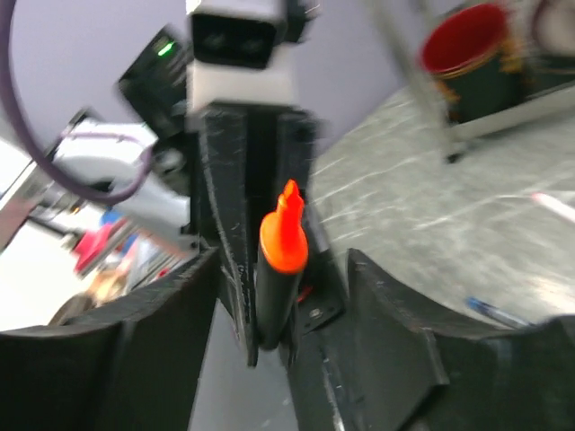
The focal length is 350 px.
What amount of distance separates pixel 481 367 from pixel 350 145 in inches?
25.83

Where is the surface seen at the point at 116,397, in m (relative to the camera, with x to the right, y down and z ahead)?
(-0.033, 0.034, 0.065)

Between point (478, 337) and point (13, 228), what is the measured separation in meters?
0.987

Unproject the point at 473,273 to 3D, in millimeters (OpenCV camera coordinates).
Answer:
(195, 65, 383)

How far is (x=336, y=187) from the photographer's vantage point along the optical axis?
2.074 feet

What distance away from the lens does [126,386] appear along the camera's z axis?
0.222 feet

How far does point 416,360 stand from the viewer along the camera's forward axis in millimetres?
61

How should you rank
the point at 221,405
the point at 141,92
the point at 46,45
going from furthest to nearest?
1. the point at 46,45
2. the point at 221,405
3. the point at 141,92

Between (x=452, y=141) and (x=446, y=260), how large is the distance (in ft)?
0.550

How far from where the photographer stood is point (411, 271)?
43.4cm

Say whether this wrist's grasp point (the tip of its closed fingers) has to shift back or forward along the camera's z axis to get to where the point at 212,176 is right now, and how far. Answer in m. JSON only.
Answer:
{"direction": "forward", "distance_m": 0.024}

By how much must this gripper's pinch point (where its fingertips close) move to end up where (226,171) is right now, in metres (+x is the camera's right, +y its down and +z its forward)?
(-0.028, -0.039, 0.026)

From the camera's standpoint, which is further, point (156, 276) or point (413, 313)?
point (156, 276)

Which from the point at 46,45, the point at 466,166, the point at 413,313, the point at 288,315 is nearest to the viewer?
the point at 413,313

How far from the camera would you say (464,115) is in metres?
0.451

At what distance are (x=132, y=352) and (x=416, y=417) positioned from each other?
5.8 cm

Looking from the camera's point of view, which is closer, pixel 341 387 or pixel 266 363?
pixel 341 387

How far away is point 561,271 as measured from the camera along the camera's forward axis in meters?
0.330

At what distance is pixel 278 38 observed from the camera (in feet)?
0.570

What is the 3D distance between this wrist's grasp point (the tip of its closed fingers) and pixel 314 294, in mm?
370

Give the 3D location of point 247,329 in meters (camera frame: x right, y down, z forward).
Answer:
(-0.022, 0.053, 0.162)

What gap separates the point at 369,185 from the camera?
1.895 ft

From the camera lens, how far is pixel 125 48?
583mm

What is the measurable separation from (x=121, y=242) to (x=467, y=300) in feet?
3.993

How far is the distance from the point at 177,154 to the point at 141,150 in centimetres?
8.0

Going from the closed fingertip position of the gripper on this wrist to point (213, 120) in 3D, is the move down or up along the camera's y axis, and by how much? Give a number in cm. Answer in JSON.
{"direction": "up", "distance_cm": 6.4}

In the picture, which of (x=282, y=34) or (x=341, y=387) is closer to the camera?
(x=282, y=34)
